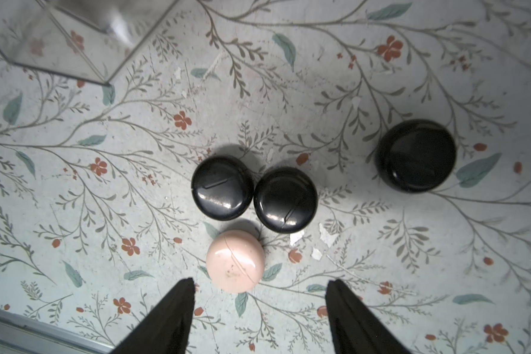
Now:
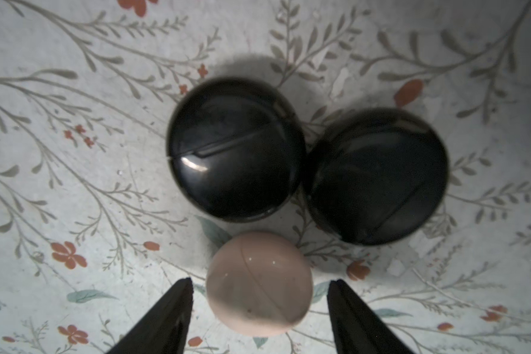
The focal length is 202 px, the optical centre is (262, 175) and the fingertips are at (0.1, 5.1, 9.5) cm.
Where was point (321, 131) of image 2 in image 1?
[262, 176]
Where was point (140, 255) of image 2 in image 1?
[170, 246]
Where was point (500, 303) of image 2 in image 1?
[386, 280]
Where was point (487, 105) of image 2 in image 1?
[340, 164]
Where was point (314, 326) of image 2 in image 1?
[274, 298]
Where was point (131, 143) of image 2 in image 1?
[173, 183]
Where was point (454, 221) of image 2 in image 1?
[341, 224]
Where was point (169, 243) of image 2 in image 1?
[187, 238]
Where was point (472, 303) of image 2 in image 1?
[369, 280]
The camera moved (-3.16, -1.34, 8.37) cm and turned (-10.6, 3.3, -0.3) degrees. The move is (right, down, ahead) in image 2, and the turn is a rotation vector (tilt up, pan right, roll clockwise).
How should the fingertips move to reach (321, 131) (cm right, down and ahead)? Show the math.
Same point in image 1: (262, 176)
Lens distortion: small
Corrected for the turn = (262, 176) rotated by (10.6, -3.3, 0.3) degrees = (250, 138)
Shift in x = 250 - 321 = -71 px
Pixels from centre = 250 - 262 = -12 px
Depth = (focal length * move right - pixels from centre * move ahead) / shift = (202 * (-3.16) - (-12) * 8.37) / (-71) = (-638.32 - (-100.44)) / (-71) = -537.88 / (-71) = 7.6 cm
Right of the camera = (x - centre x) * depth / focal length = (321 - 262) * 7.6 / 202 = 2.2 cm
Down from the camera = (y - centre y) * depth / focal length = (131 - 175) * 7.6 / 202 = -1.7 cm
From the fingertips = (right, down, depth) - fingertips = (2.2, -1.7, 7.6) - (0.1, 5.1, 9.5) = (2.1, -6.8, -1.9) cm
Between the fingers? no
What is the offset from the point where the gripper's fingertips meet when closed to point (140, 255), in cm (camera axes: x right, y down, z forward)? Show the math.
Same point in image 1: (170, 246)
Lens distortion: small
Corrected for the turn = (170, 246) rotated by (10.6, -3.3, 0.3) degrees = (160, 207)
Shift in y = 207 - 255 = -48 px
Pixels from centre = 207 - 175 = 32 px
Depth = (focal length * move down - pixels from centre * move ahead) / shift = (202 * (-1.34) - 32 * 8.37) / (-48) = (-270.68 - 267.84) / (-48) = -538.52 / (-48) = 11.2 cm
Right of the camera: about -6.8 cm
Down from the camera: about 4.2 cm
From the fingertips = (right, down, depth) - fingertips = (-6.8, 4.2, 11.2) - (0.1, 5.1, 9.5) = (-6.9, -0.9, 1.7) cm
Between the fingers? no
